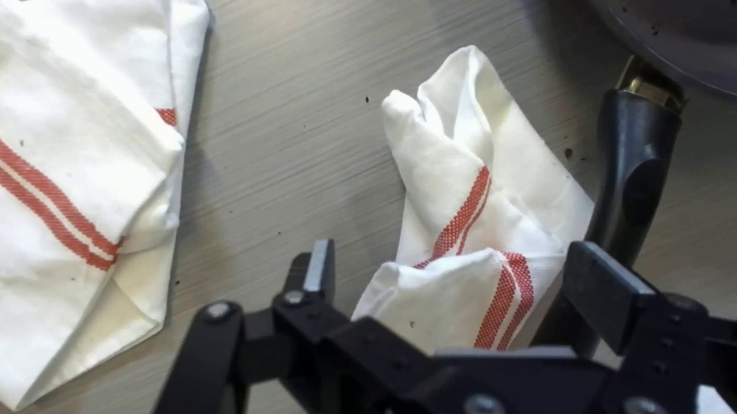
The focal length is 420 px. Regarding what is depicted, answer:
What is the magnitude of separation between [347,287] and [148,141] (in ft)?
0.488

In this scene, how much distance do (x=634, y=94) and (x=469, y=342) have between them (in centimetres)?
15.7

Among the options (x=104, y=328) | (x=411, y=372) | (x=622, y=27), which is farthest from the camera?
(x=104, y=328)

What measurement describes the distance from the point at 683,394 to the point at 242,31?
25.8cm

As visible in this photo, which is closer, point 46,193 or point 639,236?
point 639,236

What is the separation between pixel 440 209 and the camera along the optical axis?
22.5 centimetres

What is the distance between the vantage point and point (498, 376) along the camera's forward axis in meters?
0.090

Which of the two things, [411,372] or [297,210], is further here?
[297,210]

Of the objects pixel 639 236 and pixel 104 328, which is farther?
pixel 104 328

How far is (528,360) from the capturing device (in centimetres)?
9.6

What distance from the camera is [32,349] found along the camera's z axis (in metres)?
0.266

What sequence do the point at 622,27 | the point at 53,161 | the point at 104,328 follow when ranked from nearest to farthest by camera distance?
the point at 622,27 < the point at 53,161 < the point at 104,328

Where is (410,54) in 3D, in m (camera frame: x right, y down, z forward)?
(0.025, -0.093, 0.255)

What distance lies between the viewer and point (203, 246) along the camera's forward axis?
27.6cm

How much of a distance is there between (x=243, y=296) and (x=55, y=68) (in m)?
0.171

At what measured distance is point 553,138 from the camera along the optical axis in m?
0.268

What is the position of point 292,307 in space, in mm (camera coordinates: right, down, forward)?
(-20, 26, 110)

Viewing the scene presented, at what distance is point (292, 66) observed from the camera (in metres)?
0.255

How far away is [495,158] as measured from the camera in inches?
10.30

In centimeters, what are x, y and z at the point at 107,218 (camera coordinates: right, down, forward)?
(-14.9, 0.6, 24.0)

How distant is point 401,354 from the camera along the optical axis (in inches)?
3.43

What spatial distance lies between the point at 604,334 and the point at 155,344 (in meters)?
0.273

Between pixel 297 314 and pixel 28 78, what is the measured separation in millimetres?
236
